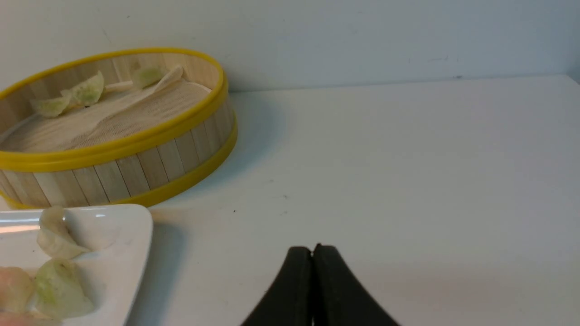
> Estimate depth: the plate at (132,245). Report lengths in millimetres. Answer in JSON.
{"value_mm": 336}
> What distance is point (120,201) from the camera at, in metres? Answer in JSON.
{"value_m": 0.374}
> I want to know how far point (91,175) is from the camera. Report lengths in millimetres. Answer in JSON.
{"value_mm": 353}
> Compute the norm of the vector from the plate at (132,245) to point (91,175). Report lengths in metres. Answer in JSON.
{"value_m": 0.072}
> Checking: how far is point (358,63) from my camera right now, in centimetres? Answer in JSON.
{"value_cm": 53.9}
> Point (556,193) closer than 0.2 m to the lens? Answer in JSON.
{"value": false}
